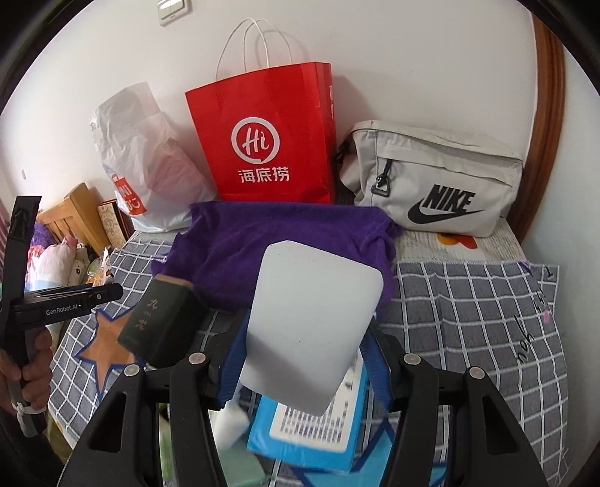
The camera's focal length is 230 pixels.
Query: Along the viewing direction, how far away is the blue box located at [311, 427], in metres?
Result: 0.148 m
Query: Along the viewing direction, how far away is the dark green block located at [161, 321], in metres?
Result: 0.226 m
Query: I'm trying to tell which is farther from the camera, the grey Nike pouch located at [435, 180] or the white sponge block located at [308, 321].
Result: the grey Nike pouch
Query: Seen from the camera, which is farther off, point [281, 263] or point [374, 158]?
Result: point [374, 158]
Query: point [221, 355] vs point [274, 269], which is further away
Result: point [274, 269]
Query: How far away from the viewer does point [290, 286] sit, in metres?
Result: 0.096 m
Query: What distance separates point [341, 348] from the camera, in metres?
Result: 0.090 m
